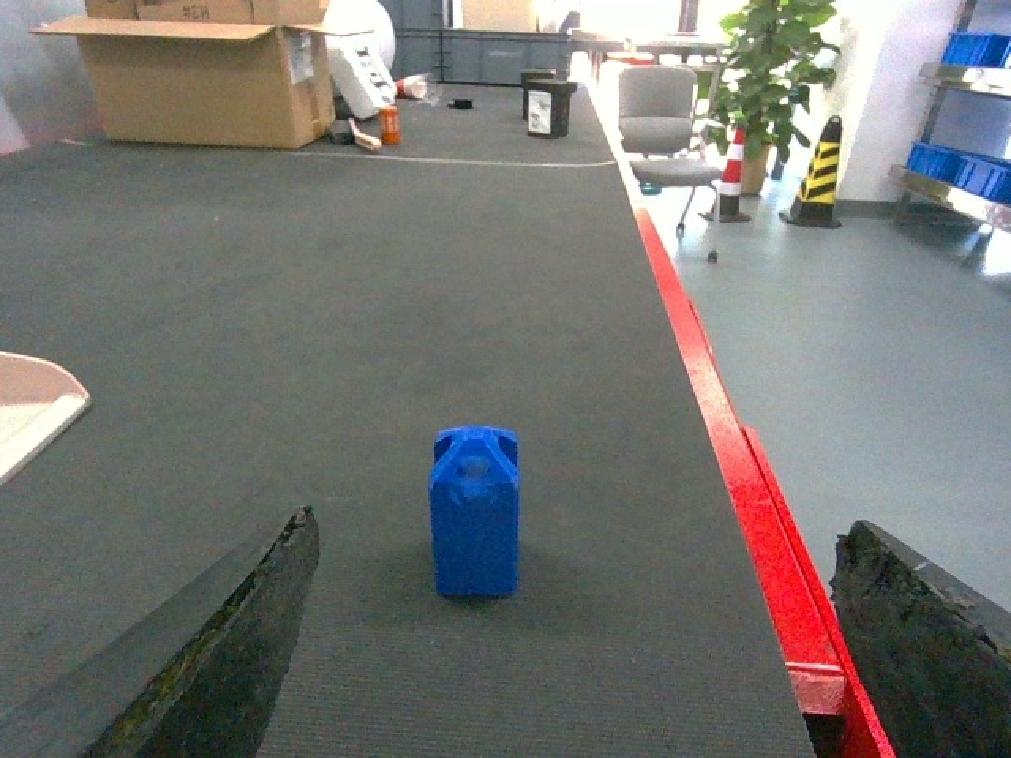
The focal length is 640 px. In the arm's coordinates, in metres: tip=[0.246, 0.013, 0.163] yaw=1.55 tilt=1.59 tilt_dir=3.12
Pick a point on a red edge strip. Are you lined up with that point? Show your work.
Red edge strip: at (711, 425)
Going straight down, the gripper lands: below the picture
Gap right in the picture ≈ 0.144 m
Gap up in the picture ≈ 0.360 m
Picture right, in the arm's axes = (cos(yaw), sin(yaw)) = (cos(1.55), sin(1.55)) = (0.021, 1.000)
Picture up, in the arm's axes = (-sin(yaw), cos(yaw)) = (-1.000, 0.021)
Move = gap right · picture right + gap up · picture up = 0.144 · (0.021, 1.000) + 0.360 · (-1.000, 0.021) = (-0.357, 0.152) m
Goal = tip + move = (0.246, 0.013) + (-0.357, 0.152) = (-0.111, 0.165) m
Length of the move = √((-0.357)² + 0.152²) = 0.388 m
Lined up (within 0.02 m)? 0.388 ≥ 0.02, so no
